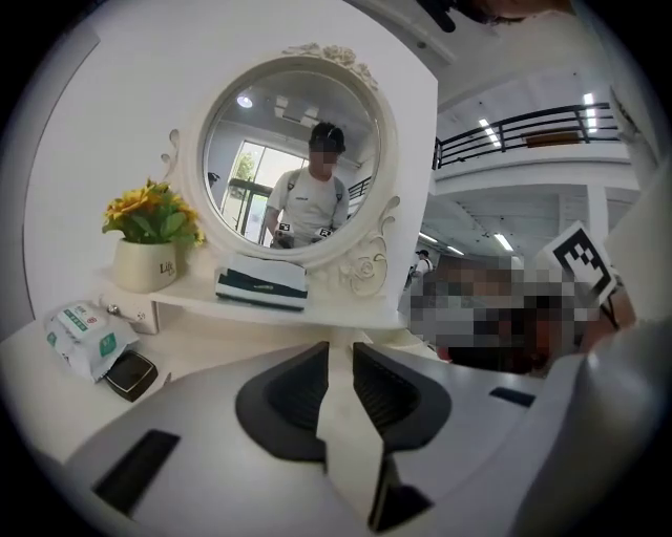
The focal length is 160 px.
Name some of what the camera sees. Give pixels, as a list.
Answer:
- black compact [130, 374]
- round mirror [298, 157]

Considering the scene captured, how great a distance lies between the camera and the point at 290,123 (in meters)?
0.321

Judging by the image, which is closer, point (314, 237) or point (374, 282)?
point (314, 237)

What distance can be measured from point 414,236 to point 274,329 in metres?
0.534

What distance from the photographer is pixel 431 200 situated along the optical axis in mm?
2752

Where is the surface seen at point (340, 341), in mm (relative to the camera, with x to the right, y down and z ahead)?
(7, 176, 355)

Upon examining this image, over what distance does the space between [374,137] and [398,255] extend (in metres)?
0.382

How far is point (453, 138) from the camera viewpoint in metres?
2.166

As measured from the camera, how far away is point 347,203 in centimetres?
40.1

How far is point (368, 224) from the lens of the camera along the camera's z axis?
0.396 m

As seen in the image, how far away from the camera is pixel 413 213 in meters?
0.509

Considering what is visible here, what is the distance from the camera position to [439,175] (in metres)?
2.229

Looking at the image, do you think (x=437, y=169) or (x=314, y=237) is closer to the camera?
(x=314, y=237)

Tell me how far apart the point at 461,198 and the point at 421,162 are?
2.622 metres

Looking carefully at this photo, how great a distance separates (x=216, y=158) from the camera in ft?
0.909

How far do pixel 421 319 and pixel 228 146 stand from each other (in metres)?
0.503

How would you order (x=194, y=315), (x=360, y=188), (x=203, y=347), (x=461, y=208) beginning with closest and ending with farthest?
(x=203, y=347) < (x=194, y=315) < (x=360, y=188) < (x=461, y=208)

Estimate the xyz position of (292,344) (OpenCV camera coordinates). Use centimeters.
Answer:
(-9.8, 16.7, 31.5)
